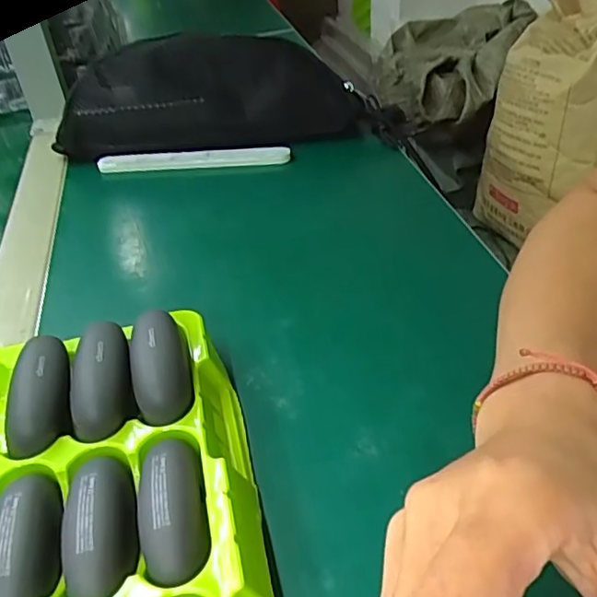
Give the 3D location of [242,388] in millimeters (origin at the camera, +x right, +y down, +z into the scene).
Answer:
(-30, 49, 320)

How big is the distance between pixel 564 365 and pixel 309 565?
0.129m

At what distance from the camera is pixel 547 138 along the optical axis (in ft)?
3.659

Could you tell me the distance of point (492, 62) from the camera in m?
1.340

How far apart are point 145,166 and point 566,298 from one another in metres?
0.390

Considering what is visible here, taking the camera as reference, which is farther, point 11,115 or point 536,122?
point 536,122

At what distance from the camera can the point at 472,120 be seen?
1374 mm

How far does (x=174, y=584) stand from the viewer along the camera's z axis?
0.706ft

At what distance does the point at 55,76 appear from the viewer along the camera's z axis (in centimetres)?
61.1

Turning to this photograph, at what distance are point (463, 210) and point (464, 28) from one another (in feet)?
1.730

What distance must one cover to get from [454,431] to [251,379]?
4.35 inches

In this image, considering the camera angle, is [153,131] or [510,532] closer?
[510,532]

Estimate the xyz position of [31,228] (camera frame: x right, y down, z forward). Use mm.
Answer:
(-218, -57, 482)

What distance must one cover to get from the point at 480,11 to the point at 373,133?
1.295 metres

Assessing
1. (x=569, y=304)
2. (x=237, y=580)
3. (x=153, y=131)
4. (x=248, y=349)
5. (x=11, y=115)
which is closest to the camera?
(x=237, y=580)

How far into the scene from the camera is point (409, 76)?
1446 mm

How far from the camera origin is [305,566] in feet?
0.795

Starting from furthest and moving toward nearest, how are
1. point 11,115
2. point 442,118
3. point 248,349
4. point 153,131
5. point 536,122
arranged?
point 442,118
point 536,122
point 11,115
point 153,131
point 248,349

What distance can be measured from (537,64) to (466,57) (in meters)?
0.310

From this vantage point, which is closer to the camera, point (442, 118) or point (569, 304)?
point (569, 304)

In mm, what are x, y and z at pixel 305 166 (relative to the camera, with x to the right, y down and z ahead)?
(6, -121, 539)

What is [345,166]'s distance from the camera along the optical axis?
554 millimetres

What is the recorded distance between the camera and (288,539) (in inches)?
9.93
